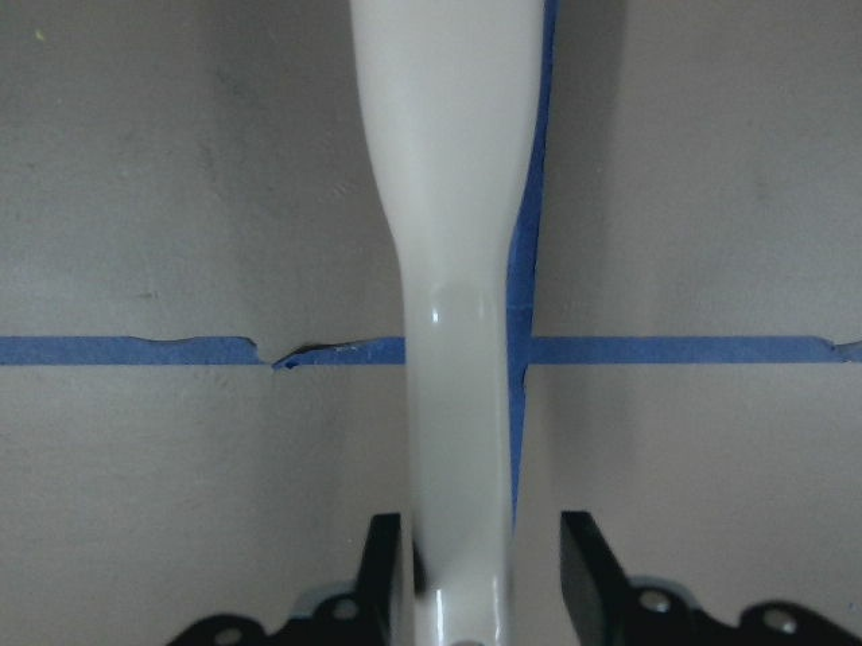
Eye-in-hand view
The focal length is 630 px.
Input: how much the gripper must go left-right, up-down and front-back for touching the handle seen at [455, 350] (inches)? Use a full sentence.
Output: For the tool tip to get to the handle seen at [455, 350], move it 0.3 inches left, 2.2 inches up and 0.8 inches back.
